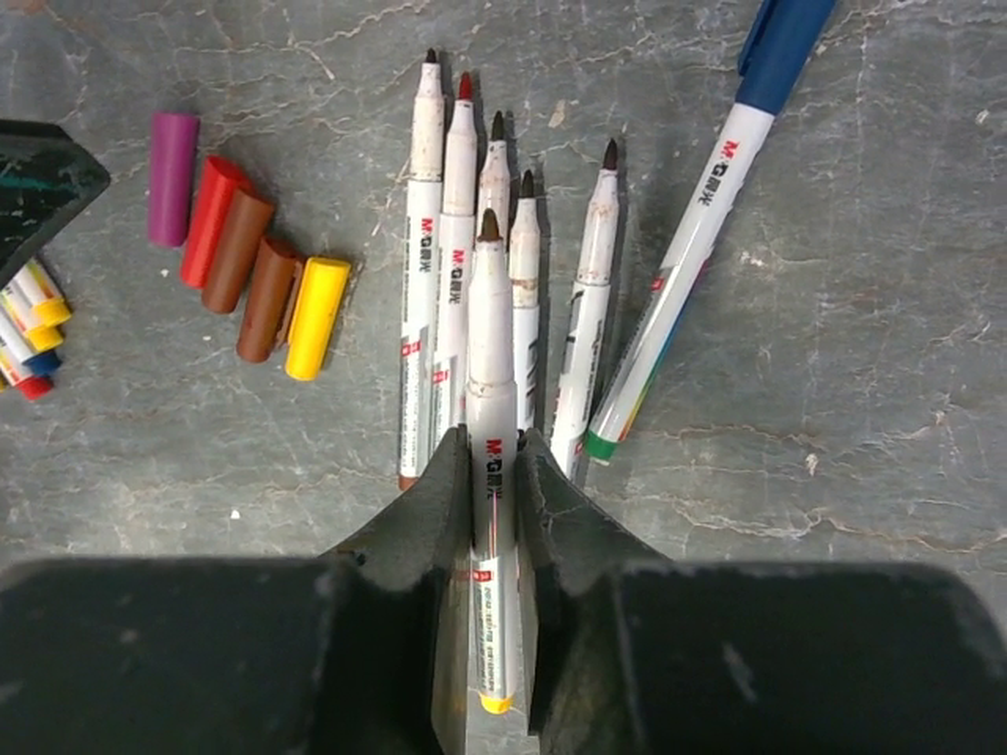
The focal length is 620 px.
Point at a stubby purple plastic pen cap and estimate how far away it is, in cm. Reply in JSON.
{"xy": [173, 129], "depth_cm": 18.0}
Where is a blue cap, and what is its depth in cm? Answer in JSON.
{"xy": [789, 27], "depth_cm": 13.1}
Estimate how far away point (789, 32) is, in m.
0.131
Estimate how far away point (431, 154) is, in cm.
16.3
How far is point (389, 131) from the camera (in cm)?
17.1
